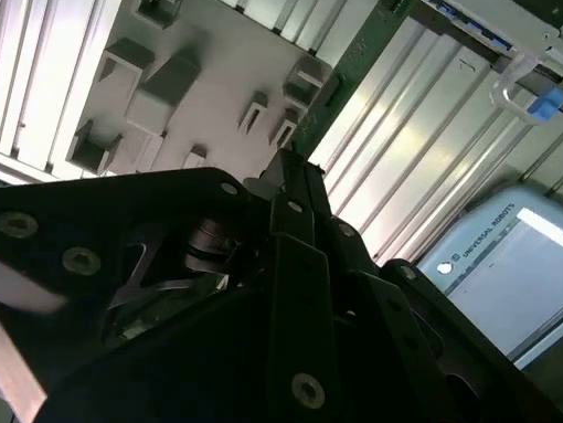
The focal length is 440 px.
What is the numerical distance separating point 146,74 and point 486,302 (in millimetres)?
477

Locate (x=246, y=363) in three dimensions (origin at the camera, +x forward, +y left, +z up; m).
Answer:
(0.073, 0.006, -0.025)

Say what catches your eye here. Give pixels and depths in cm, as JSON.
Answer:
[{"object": "ram", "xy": [368, 45], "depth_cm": 16.3}]

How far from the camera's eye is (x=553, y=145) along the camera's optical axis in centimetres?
47.4

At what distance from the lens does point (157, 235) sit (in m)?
0.098

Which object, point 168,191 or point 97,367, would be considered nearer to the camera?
point 97,367

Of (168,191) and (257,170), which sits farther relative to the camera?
(257,170)

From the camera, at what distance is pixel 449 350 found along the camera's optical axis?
10.9 cm

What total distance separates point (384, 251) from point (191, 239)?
467mm

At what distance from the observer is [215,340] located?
0.074 m

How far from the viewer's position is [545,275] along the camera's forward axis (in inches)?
20.99

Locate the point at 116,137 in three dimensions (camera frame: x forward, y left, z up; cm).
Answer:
(45.4, 17.4, 7.8)

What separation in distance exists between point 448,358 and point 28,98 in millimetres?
482

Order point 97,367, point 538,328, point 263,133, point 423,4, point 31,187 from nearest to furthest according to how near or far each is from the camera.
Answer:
point 97,367, point 31,187, point 423,4, point 263,133, point 538,328

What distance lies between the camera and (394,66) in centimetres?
42.9

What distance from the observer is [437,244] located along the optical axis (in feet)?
1.672

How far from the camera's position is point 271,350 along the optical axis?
70mm

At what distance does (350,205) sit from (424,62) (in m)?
0.175
